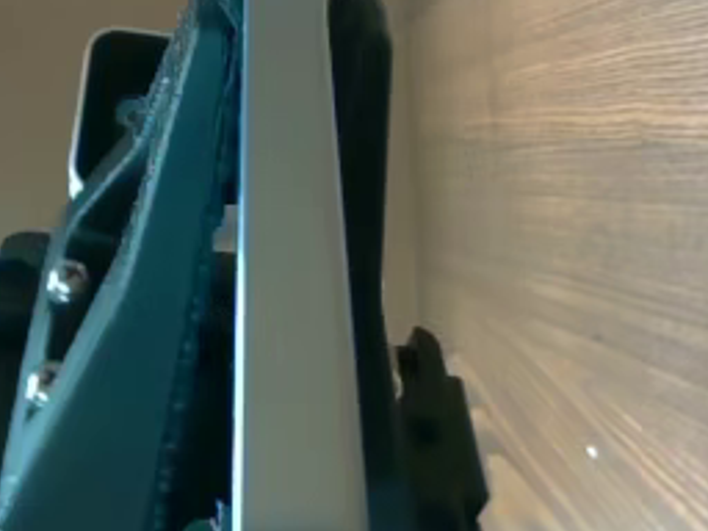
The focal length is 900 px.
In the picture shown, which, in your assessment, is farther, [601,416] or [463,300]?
[463,300]

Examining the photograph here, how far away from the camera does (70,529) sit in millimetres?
118

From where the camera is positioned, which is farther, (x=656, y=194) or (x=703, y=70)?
(x=656, y=194)

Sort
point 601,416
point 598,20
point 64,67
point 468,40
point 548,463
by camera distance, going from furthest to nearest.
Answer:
point 64,67 > point 468,40 > point 548,463 > point 601,416 > point 598,20

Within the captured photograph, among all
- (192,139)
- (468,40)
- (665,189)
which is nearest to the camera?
(192,139)

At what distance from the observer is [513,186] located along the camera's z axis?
1.763 ft

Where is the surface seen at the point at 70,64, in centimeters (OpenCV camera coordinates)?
(-25.4, -17.9, 77.7)

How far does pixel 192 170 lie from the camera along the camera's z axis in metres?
0.106

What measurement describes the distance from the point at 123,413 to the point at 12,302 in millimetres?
74

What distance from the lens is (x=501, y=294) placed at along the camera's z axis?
57.7cm

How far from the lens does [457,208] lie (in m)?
0.673

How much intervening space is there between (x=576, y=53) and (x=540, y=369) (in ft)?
0.595

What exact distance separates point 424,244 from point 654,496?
1.434 feet

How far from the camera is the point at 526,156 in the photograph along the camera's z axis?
0.504m

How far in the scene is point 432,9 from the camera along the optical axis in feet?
2.293

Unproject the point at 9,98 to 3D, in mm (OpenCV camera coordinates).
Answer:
(-310, -150, 777)

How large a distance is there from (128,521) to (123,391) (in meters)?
0.018

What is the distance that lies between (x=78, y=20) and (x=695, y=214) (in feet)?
1.989

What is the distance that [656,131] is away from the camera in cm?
35.0

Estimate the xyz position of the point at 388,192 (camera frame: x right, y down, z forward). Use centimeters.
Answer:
(3.0, -6.7, 82.2)

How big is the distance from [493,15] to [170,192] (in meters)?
0.473

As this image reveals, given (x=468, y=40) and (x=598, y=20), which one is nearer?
(x=598, y=20)

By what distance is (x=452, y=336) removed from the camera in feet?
2.404
